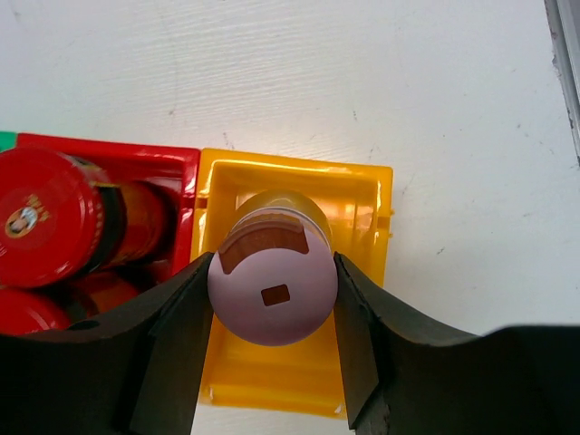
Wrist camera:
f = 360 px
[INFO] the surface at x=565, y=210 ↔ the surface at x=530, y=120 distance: 7.9 cm
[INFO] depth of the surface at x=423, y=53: 29.8 cm
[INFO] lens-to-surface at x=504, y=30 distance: 29.6 cm
